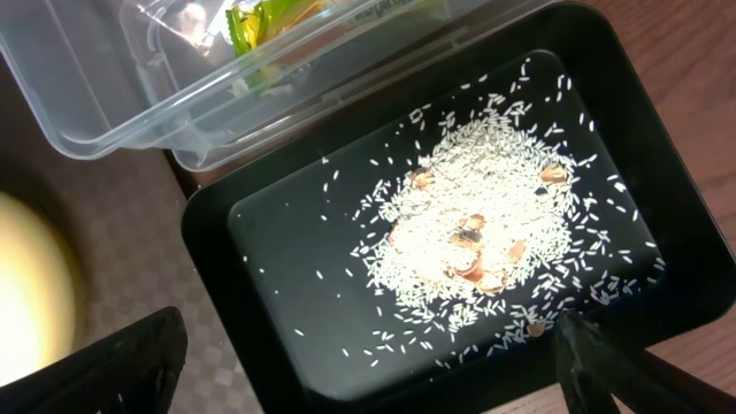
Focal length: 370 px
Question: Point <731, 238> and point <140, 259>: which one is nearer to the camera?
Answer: point <731, 238>

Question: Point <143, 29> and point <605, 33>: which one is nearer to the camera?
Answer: point <605, 33>

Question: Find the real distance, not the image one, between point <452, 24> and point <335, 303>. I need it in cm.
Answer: 20.0cm

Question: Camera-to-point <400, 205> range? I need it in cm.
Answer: 24.6cm

